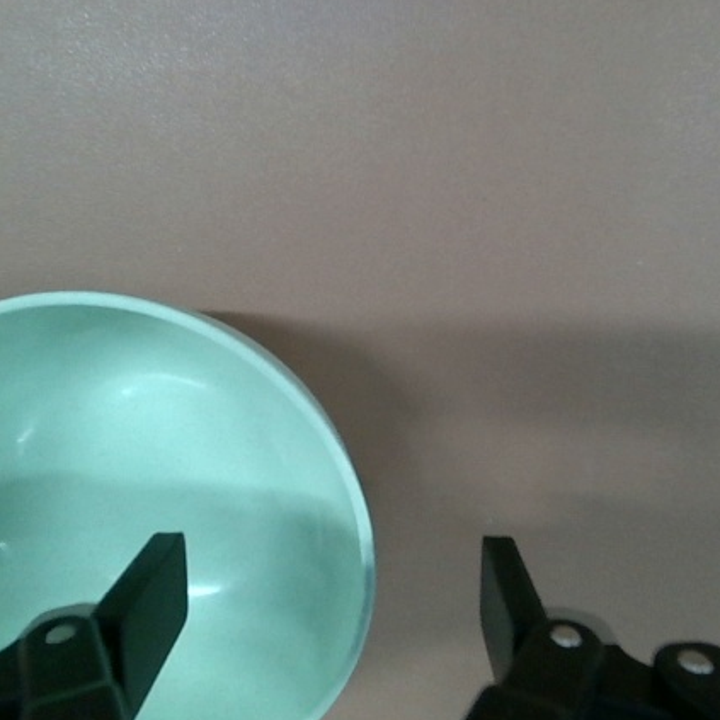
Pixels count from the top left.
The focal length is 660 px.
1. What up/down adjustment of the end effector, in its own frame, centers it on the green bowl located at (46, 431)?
up by 2.2 centimetres
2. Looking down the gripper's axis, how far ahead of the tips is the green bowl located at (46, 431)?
about 4.2 centimetres
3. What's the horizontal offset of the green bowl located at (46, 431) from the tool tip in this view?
left by 9.2 centimetres
